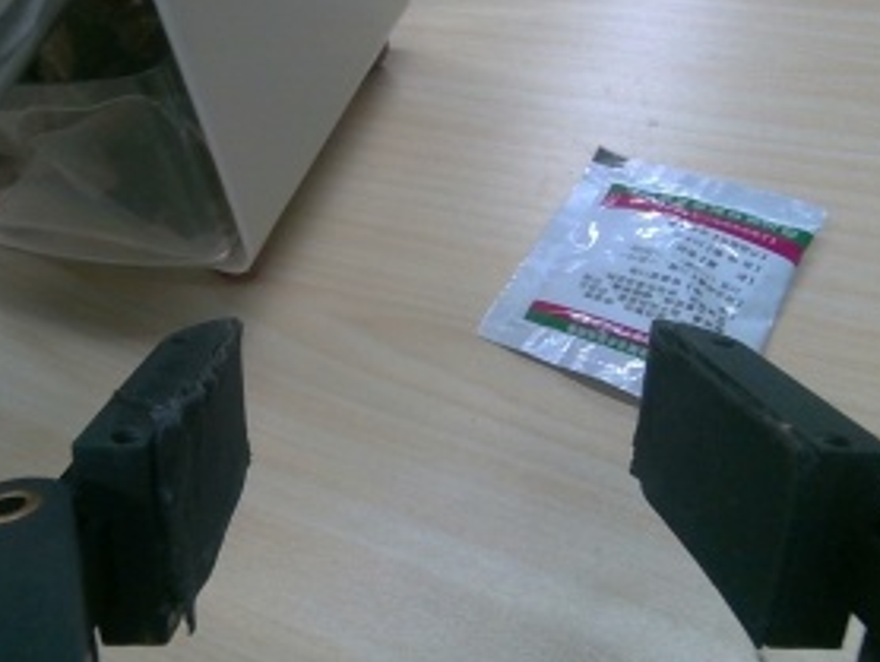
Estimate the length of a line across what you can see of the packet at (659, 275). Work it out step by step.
Physical span ≈ 6.7 cm
Edge pixels: (547, 232), (774, 320)
Apparent span = sqrt((774 - 547)^2 + (320 - 232)^2) = 243 px
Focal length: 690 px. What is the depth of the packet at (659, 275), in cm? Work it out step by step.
Depth = focal length * physical span / apparent span = 690 * 6.7 / 243 = 19.0 cm
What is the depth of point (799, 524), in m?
0.07
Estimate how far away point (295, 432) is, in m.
0.18
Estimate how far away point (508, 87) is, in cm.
26.9
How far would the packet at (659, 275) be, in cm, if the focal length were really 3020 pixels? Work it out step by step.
Depth = focal length * physical span / apparent span = 3020 * 6.7 / 243 = 83.3 cm
